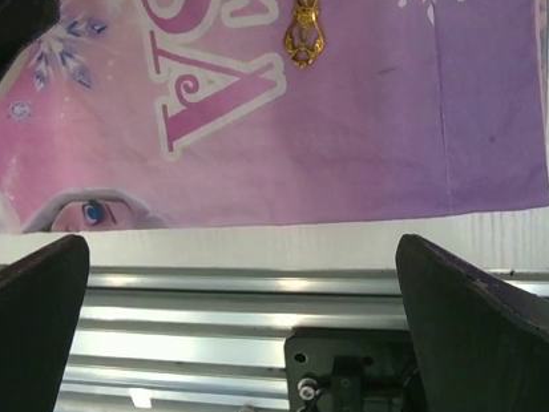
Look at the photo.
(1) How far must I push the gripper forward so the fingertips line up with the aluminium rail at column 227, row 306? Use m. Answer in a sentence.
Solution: The remaining forward travel before the fingers are even with the aluminium rail at column 227, row 306 is 0.064 m.
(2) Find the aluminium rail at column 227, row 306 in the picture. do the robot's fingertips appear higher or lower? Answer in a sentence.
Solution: In the picture, the robot's fingertips appear higher than the aluminium rail at column 227, row 306.
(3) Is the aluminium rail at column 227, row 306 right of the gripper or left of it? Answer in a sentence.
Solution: Aligning the TCP with the aluminium rail at column 227, row 306 requires a shift to the left.
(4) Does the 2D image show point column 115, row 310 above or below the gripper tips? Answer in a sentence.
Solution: Point column 115, row 310 appears below the gripper tips in the 2D image.
